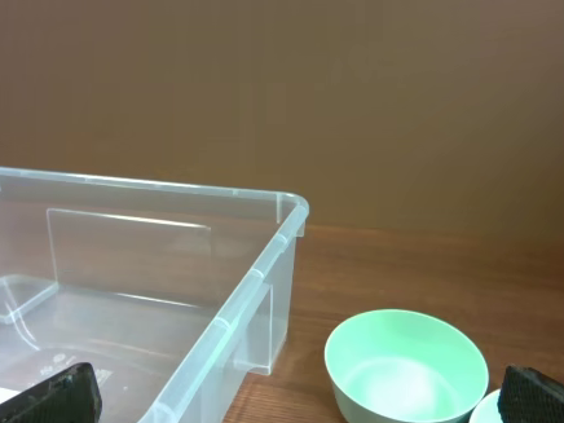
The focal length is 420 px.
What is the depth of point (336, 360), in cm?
33.0
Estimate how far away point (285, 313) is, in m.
0.375
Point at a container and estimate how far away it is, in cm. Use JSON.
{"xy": [120, 273], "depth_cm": 44.8}
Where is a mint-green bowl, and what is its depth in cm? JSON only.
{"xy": [405, 362], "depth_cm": 36.3}
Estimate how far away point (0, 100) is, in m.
0.634
